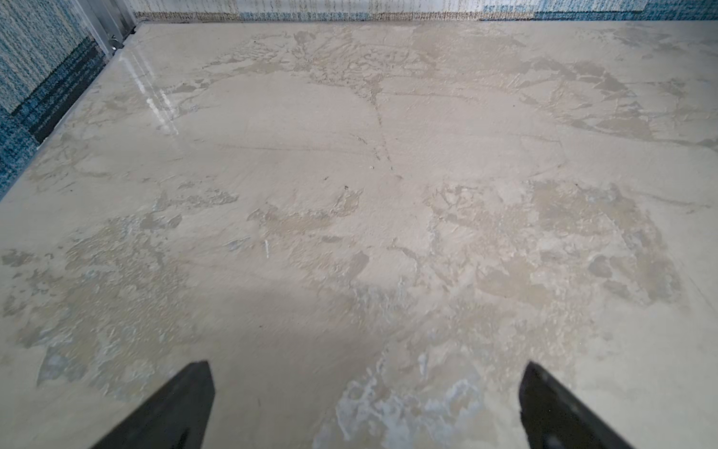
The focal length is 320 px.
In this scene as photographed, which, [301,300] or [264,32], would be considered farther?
[264,32]

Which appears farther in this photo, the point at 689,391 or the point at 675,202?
the point at 675,202

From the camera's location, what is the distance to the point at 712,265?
186 mm

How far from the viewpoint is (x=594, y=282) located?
182 millimetres

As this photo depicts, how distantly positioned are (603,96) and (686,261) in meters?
0.152

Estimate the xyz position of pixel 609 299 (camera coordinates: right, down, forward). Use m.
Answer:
(0.138, 0.038, 0.177)

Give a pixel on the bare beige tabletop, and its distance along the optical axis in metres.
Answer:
[370, 144], 0.245 metres

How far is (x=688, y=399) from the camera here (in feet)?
0.497

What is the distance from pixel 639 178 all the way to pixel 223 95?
1.094ft

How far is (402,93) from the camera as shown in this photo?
277 mm

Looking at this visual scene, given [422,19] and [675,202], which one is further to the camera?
[422,19]

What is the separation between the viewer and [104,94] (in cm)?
28.4

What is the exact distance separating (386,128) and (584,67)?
0.211 m

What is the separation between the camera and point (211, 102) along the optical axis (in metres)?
0.276

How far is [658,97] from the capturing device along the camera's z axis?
10.48 inches

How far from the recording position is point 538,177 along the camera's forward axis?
223 mm

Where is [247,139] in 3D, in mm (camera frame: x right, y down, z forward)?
(-88, -63, 251)

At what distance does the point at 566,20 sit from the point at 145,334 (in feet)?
1.682
